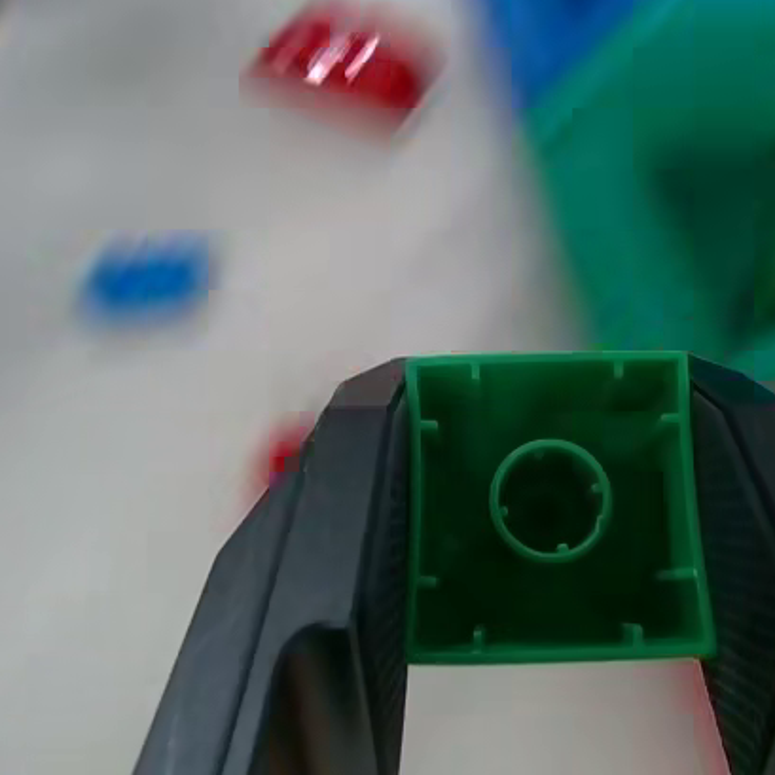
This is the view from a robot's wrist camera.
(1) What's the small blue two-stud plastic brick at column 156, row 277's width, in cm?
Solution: Probably around 3.6 cm.
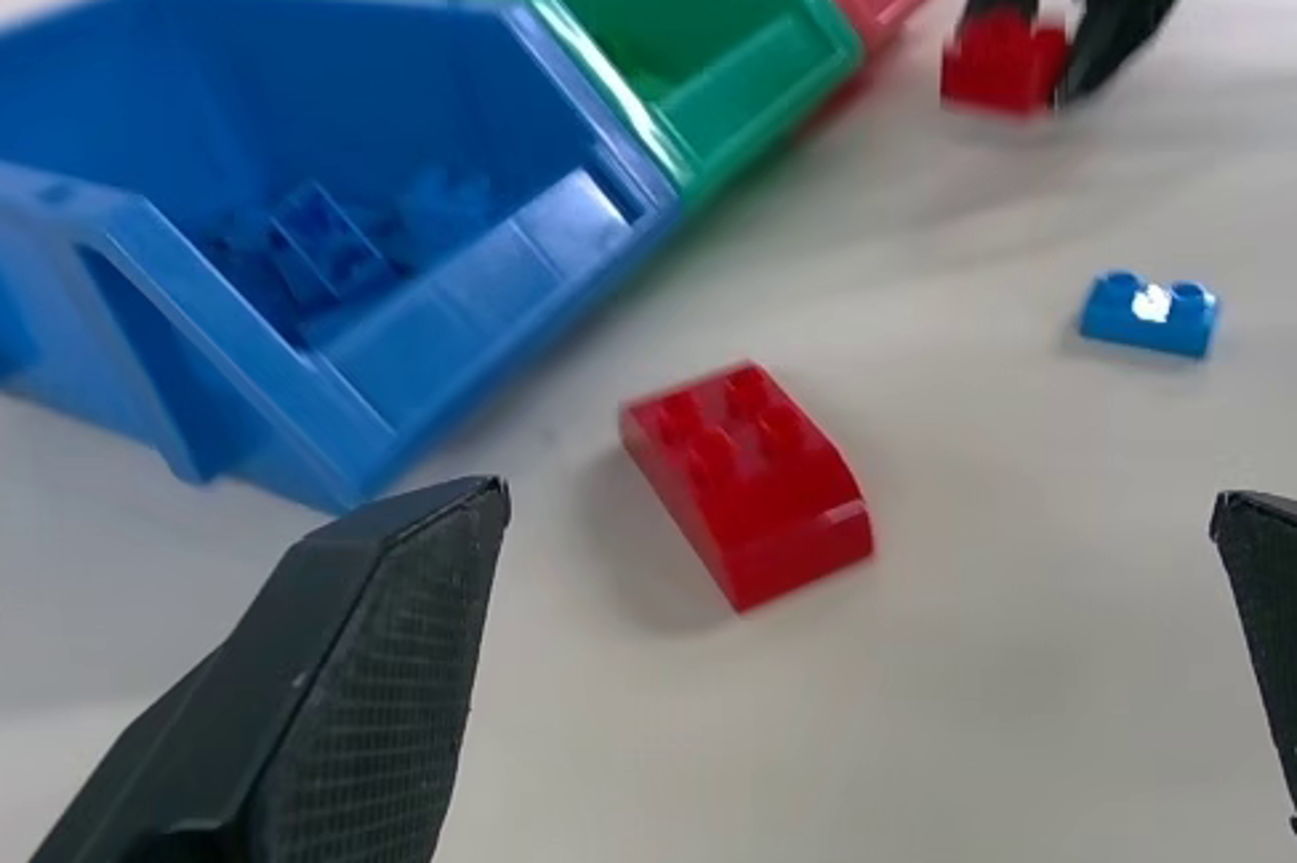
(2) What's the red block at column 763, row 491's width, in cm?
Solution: Probably around 3.5 cm.
